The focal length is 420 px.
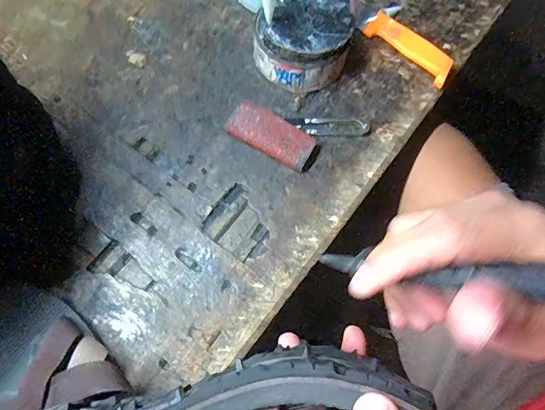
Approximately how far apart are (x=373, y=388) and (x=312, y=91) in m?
0.36

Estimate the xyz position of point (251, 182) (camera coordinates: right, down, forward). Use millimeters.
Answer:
(-21, -23, 425)

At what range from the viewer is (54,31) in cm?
49.3

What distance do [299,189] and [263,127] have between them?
74 millimetres

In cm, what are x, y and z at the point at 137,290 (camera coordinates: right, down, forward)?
(-12.4, 7.9, 37.8)

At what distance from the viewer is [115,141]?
1.434 ft

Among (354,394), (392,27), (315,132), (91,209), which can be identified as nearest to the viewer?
(354,394)

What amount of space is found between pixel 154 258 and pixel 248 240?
0.09 meters

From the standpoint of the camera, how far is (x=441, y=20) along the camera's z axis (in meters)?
0.53

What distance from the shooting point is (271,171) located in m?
0.43

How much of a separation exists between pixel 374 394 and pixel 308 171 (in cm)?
28.1

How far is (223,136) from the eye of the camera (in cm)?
44.3

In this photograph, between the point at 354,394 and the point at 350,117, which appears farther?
the point at 350,117

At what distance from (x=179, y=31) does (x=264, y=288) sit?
1.067ft

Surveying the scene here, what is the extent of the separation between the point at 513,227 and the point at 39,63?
1.636 feet

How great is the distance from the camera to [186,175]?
42.6cm

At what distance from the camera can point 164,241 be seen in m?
0.40

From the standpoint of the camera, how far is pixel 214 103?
0.46 m

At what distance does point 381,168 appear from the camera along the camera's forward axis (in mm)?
439

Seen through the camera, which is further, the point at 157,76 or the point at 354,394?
the point at 157,76

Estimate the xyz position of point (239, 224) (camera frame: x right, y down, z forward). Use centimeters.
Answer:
(-3.3, 1.9, 40.8)

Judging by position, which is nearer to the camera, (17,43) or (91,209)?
(91,209)

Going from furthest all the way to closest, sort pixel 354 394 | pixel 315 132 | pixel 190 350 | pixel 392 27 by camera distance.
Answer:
pixel 392 27 > pixel 315 132 > pixel 190 350 > pixel 354 394
